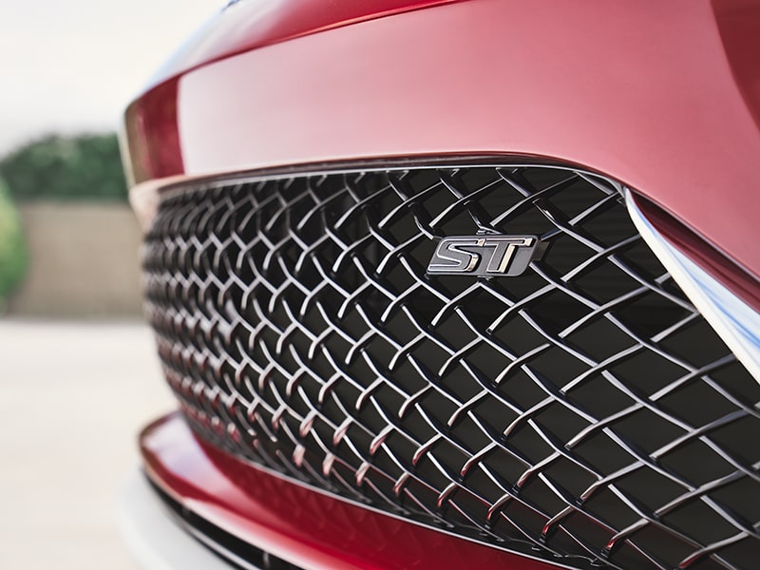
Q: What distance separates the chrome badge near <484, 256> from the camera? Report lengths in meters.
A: 0.782 m
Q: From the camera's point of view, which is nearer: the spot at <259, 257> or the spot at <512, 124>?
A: The spot at <512, 124>
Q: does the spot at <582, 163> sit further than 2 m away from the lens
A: No
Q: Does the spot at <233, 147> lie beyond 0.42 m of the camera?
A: Yes
